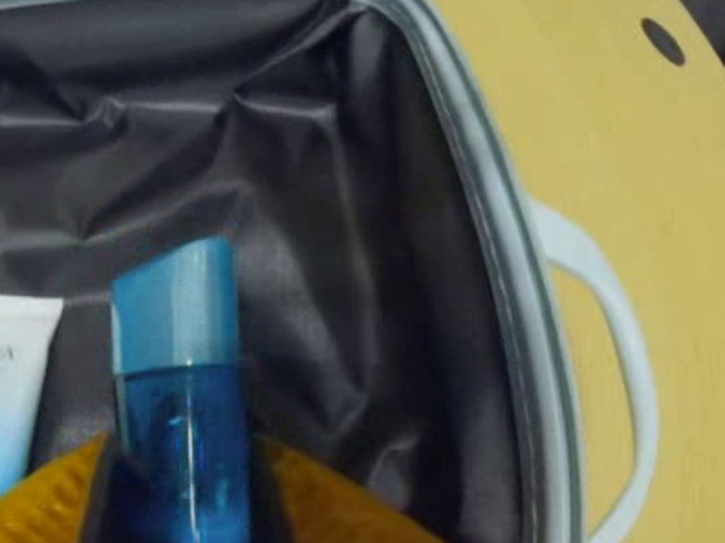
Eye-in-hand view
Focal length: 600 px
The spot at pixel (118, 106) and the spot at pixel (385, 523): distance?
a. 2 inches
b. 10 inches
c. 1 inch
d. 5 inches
b. 10 inches

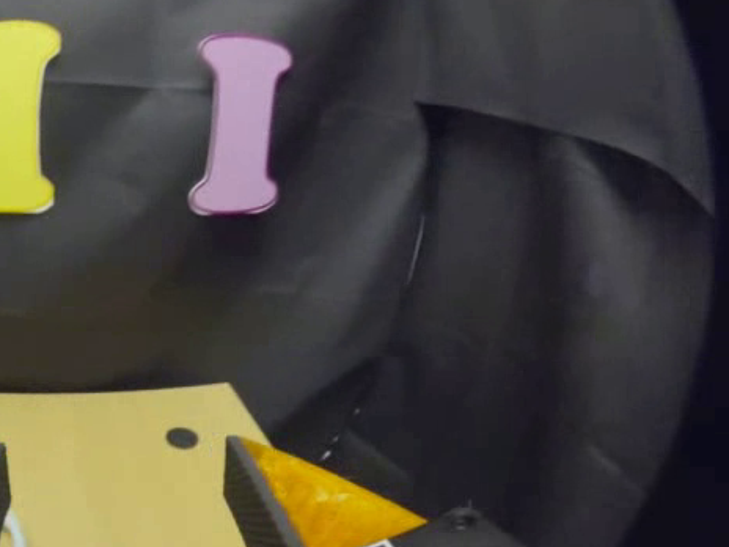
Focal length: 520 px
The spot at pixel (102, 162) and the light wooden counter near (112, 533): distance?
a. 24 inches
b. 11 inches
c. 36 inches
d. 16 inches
a. 24 inches

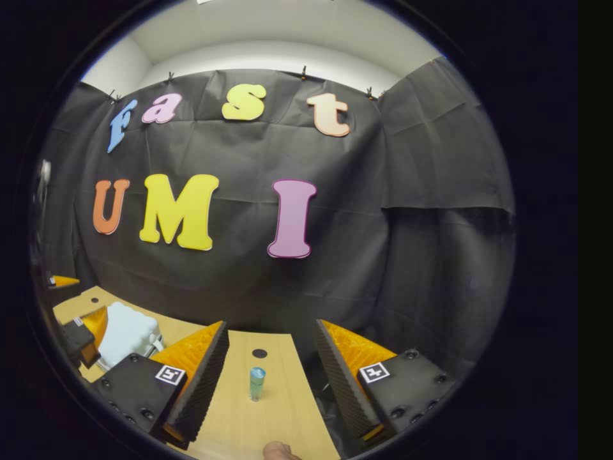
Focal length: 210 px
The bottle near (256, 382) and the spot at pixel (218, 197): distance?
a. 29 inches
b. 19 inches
a. 29 inches

